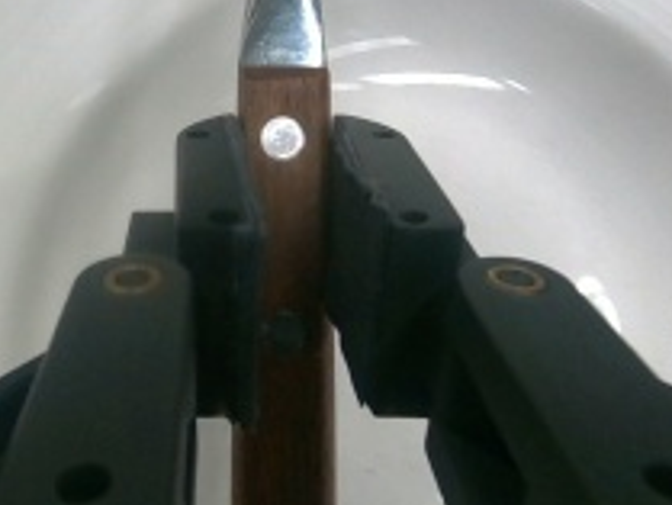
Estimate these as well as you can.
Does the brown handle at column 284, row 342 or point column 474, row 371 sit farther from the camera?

brown handle at column 284, row 342

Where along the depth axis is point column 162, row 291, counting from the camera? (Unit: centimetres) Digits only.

7.6

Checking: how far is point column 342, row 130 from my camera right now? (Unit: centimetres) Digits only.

10.5

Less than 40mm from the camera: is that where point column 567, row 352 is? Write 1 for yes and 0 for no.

0

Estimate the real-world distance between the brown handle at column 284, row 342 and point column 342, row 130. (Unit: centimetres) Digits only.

3.2

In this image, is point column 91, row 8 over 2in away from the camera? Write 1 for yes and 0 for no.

1

